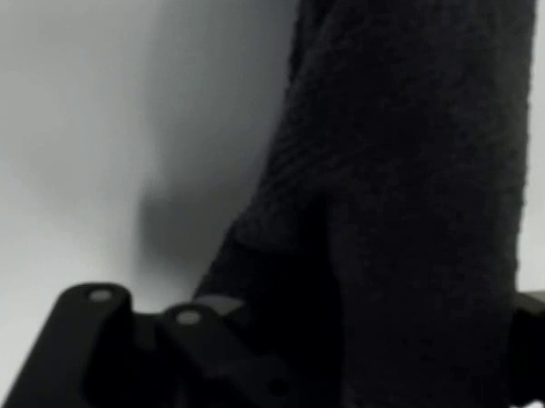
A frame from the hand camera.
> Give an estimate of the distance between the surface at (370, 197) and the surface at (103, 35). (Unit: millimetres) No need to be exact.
Somewhere around 95mm.
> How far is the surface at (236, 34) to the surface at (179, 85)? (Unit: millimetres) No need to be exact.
roughly 21mm
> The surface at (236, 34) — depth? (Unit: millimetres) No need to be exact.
Its depth is about 186mm.
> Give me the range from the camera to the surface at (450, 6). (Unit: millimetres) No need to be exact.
That's 130mm.
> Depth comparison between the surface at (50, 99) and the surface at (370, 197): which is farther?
The surface at (50, 99).
